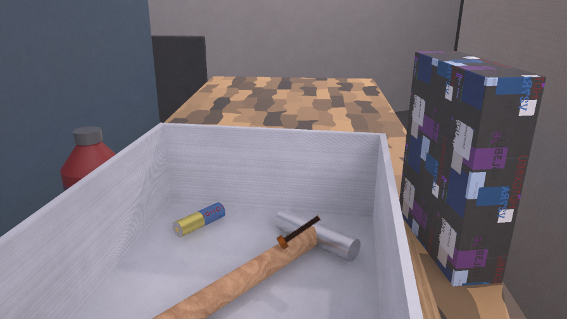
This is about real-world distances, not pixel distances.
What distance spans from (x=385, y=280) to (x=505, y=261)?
162 millimetres

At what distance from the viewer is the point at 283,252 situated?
1.612ft

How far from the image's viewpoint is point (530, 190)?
97.9 centimetres

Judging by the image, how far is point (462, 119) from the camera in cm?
44.7

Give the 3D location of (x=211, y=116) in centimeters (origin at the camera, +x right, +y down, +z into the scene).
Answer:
(-17.2, -10.2, 109.0)

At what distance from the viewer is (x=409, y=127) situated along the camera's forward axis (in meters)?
0.582

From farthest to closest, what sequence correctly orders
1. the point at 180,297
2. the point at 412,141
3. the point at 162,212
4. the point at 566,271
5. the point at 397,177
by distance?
the point at 566,271
the point at 397,177
the point at 162,212
the point at 412,141
the point at 180,297

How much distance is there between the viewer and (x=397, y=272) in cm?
32.8

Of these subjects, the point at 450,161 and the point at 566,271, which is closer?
the point at 450,161

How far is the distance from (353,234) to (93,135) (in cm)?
33.0

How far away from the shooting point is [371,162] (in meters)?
0.586

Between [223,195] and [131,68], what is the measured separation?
88.8cm

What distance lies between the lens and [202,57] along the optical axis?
1811 millimetres

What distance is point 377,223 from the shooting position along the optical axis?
1.744 ft

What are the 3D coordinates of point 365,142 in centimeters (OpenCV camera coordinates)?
(10.4, -2.2, 57.7)

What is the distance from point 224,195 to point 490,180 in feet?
1.131

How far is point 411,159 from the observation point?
22.81 inches

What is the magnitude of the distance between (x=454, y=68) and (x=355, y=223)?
0.776 feet

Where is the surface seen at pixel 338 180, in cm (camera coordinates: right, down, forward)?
(7.3, 2.8, 60.2)

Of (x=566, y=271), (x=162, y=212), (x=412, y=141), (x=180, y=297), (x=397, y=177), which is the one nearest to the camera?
(x=180, y=297)

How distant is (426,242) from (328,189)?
140 mm
